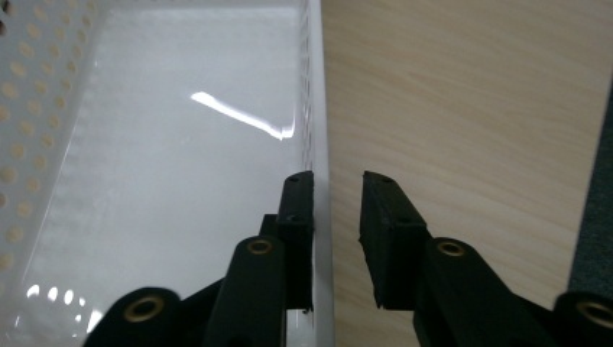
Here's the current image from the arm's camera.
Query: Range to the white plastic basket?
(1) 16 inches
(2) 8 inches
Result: 2
